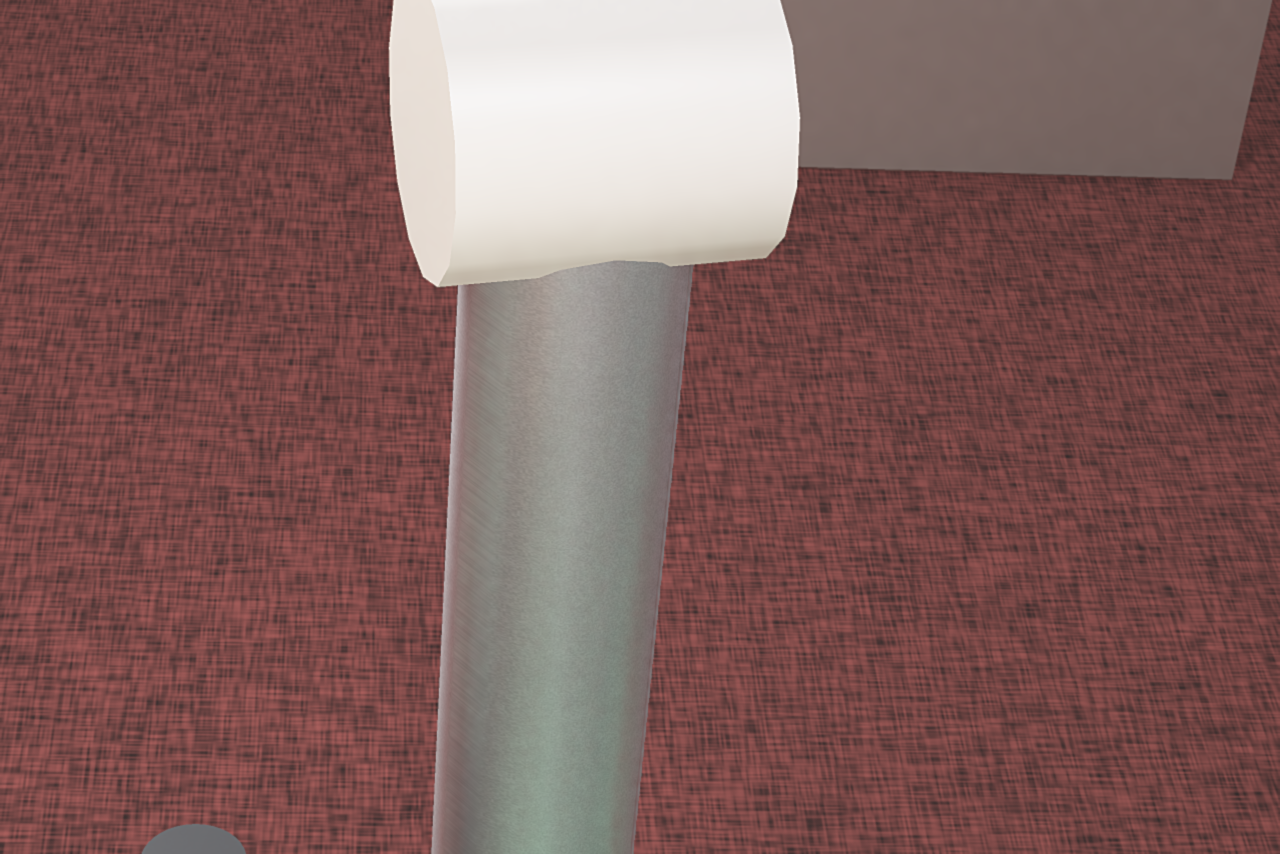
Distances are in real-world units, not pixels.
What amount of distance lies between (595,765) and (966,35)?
2.109 meters

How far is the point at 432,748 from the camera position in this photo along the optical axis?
2.229 metres

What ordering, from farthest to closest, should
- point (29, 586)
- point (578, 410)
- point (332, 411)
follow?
1. point (332, 411)
2. point (29, 586)
3. point (578, 410)

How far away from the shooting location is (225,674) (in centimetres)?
227.8

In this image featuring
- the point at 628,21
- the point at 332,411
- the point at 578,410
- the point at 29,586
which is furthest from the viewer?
the point at 332,411

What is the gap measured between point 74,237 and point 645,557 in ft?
6.658

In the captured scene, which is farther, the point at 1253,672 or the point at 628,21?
the point at 1253,672

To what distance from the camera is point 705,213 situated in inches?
28.06

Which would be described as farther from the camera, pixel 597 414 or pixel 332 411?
pixel 332 411

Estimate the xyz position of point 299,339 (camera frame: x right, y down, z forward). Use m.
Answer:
(-0.299, -0.077, 2.640)

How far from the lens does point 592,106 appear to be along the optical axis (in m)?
0.693

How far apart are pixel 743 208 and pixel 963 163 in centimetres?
225.6

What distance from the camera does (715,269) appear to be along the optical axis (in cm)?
278.0

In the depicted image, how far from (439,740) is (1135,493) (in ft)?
5.804

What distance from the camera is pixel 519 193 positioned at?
0.694 m

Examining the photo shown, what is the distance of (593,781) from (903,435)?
5.847ft

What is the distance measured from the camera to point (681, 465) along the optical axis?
253.4 centimetres

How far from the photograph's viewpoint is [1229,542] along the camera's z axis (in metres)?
2.505

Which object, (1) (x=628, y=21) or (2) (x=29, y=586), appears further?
(2) (x=29, y=586)

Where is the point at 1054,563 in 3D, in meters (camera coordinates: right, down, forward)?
(0.340, 0.112, 2.464)

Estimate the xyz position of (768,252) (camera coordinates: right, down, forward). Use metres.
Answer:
(0.032, -0.043, 0.738)

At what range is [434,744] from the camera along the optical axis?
223.3 cm

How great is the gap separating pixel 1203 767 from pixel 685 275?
1.614 m
